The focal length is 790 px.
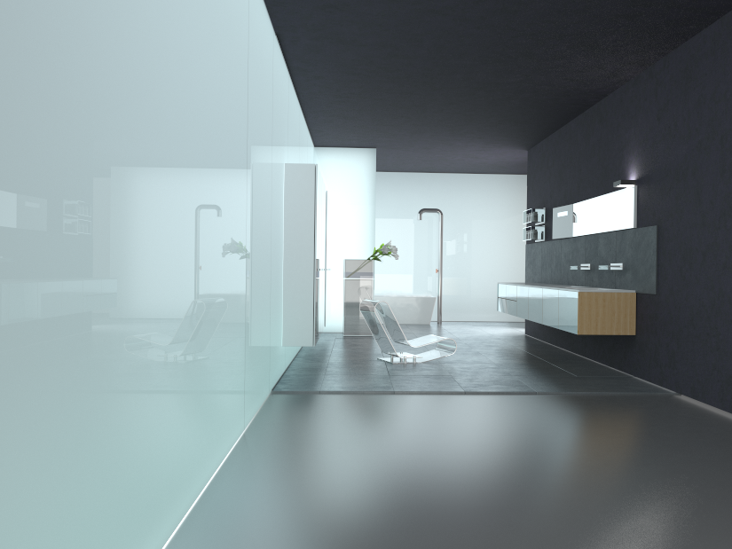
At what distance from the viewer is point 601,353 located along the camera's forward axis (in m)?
11.1

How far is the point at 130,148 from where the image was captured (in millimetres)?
3114

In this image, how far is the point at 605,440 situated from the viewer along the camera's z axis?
20.1 feet

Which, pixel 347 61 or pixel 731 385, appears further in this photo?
pixel 347 61

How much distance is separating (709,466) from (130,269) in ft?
13.6

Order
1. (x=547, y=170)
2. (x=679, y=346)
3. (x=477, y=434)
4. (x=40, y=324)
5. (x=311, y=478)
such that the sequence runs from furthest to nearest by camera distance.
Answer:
(x=547, y=170), (x=679, y=346), (x=477, y=434), (x=311, y=478), (x=40, y=324)

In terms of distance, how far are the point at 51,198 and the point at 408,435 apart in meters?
4.40

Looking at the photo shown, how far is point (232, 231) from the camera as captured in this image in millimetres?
5639

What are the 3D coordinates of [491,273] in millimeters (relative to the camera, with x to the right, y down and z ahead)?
(3214, -22, 19931)

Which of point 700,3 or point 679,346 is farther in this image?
point 679,346

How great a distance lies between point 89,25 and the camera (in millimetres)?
2625

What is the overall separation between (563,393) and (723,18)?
410cm

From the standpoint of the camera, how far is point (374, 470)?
204 inches

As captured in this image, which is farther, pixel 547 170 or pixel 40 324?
pixel 547 170

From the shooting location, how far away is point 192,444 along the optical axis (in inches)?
171

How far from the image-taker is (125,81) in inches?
119

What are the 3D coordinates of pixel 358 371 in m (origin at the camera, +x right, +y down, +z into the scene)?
(-0.10, 1.24, 10.06)

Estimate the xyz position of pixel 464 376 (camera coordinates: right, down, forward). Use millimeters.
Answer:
(1213, 1256, 9632)

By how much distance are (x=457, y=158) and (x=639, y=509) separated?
1360 centimetres

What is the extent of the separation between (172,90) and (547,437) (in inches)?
158

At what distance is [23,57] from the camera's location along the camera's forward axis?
2.12m

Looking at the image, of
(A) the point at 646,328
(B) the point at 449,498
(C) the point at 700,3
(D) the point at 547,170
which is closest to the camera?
(B) the point at 449,498

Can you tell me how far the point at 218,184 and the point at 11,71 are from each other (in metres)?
3.03
